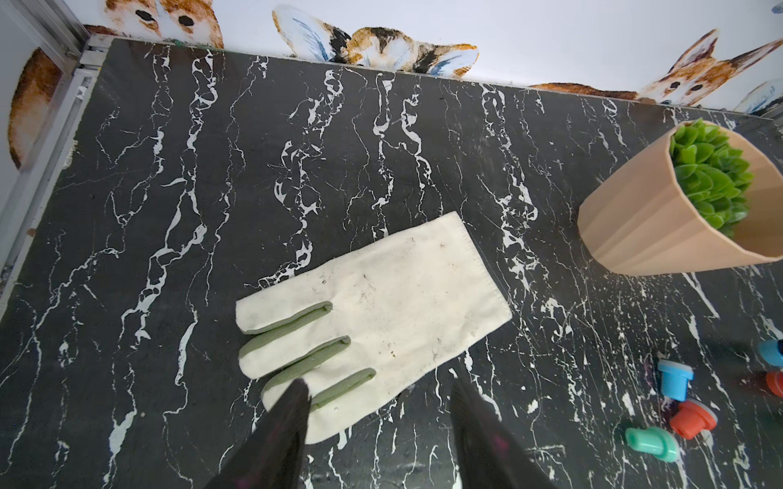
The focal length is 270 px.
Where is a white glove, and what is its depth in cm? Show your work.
Pixel: (365, 321)
Edges: (285, 368), (481, 259)
Size in pixels = sqrt((481 - 285)**2 + (368 - 259)**2) = 224 px
True size ~ 22.5 cm
Depth = focal length * true size / size in pixels = 270 * 22.5 / 224 = 27.1 cm
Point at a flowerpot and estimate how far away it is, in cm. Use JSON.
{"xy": [645, 233], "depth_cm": 27.0}
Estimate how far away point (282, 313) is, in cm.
25.5
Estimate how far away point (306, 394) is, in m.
0.09
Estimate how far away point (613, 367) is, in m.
0.30
